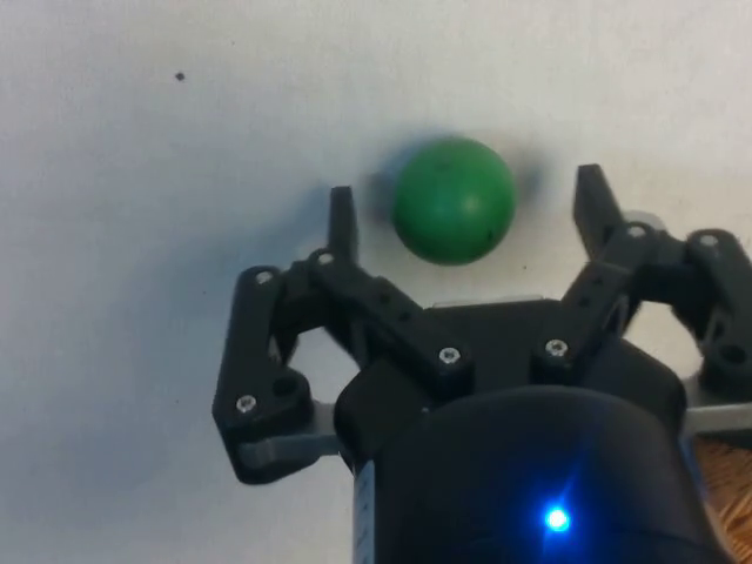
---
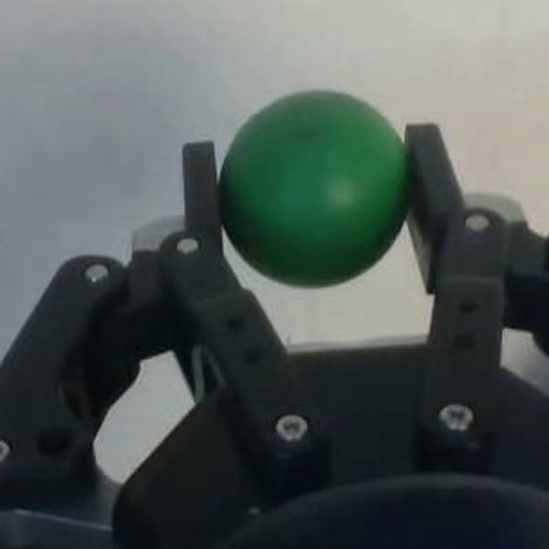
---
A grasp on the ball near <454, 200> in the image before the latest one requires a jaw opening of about 4.1cm.
